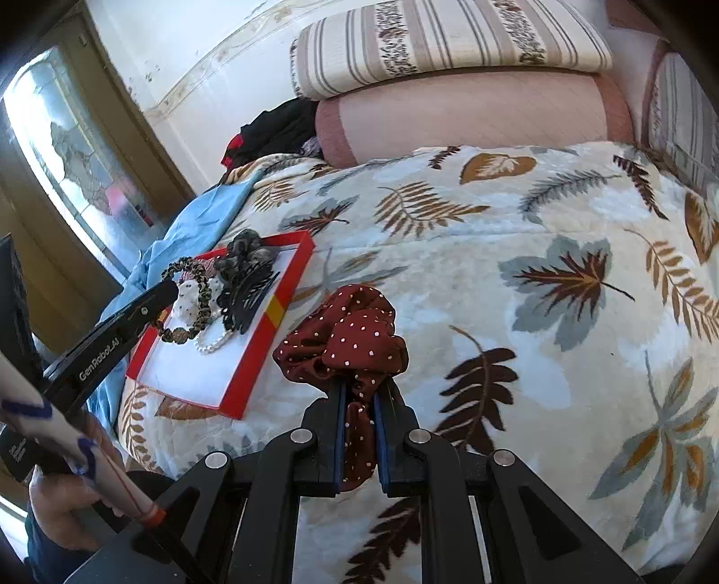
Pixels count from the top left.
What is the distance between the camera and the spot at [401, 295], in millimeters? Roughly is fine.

Its depth is about 277 mm.

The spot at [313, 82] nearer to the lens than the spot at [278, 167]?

Yes.

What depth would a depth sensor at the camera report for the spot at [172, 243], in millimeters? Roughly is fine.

Roughly 611 mm from the viewpoint.

